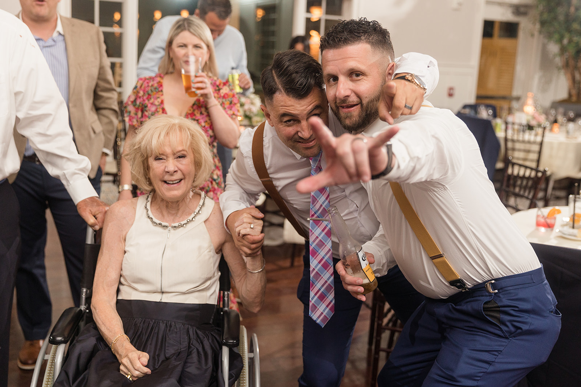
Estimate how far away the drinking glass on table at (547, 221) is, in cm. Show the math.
Opposite edges: (541, 208), (541, 231)
Real size ≈ 11.5 cm
Apparent size = 231 - 208 = 23 px
Focal length ≈ 480 px
Depth = focal length * real size / apparent size = 480 * 11.5 / 23 = 240.0 cm
